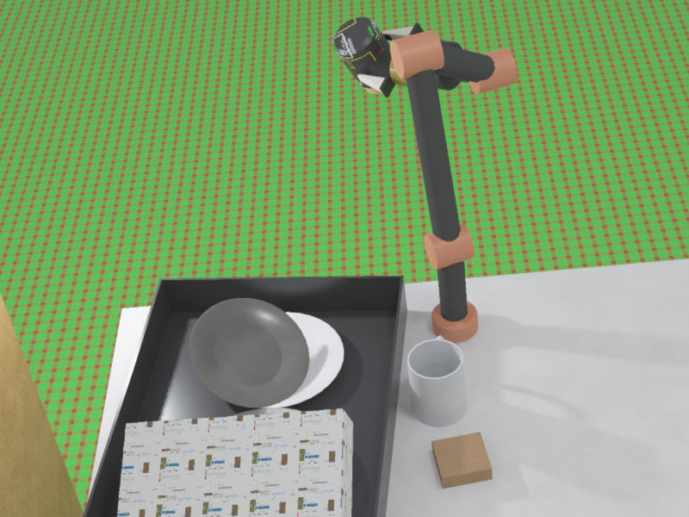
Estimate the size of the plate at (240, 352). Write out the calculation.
True size ≈ 18.5 cm
Opposite edges: (189, 352), (308, 352)
Apparent size = 308 - 189 = 119 px
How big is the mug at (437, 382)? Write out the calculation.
True size ≈ 12.8 cm
Opposite edges: (433, 339), (442, 426)
Apparent size = √((442 - 433)² + (426 - 339)²) = 87 px
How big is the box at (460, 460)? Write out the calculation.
True size ≈ 7.3 cm
Opposite edges: (436, 465), (486, 455)
Apparent size = √((486 - 436)² + (465 - 455)²) = 51 px
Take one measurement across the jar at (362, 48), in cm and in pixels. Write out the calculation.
True size ≈ 10.6 cm
Opposite edges: (344, 23), (384, 77)
Apparent size = √((384 - 344)² + (77 - 23)²) = 67 px
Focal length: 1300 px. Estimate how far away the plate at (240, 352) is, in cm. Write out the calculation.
Distance from the camera = focal length × true size / apparent size = 1300 × 18.5 / 119 = 202.1 cm
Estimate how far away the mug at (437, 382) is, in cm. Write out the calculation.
Distance from the camera = focal length × true size / apparent size = 1300 × 12.8 / 87 = 191.3 cm
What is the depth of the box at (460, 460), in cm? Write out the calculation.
Distance from the camera = focal length × true size / apparent size = 1300 × 7.3 / 51 = 186.1 cm
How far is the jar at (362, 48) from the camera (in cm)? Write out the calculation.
Distance from the camera = focal length × true size / apparent size = 1300 × 10.6 / 67 = 205.7 cm
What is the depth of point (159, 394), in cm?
202.6
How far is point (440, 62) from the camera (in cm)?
181.3
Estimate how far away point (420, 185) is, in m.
3.550
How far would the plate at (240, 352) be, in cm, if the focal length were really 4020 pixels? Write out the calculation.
Distance from the camera = focal length × true size / apparent size = 4020 × 18.5 / 119 = 625.0 cm
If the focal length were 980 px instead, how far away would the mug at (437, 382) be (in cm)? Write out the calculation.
Distance from the camera = focal length × true size / apparent size = 980 × 12.8 / 87 = 144.2 cm
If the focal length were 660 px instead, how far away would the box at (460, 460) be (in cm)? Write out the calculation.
Distance from the camera = focal length × true size / apparent size = 660 × 7.3 / 51 = 94.5 cm
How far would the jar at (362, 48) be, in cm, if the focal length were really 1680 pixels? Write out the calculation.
Distance from the camera = focal length × true size / apparent size = 1680 × 10.6 / 67 = 265.8 cm
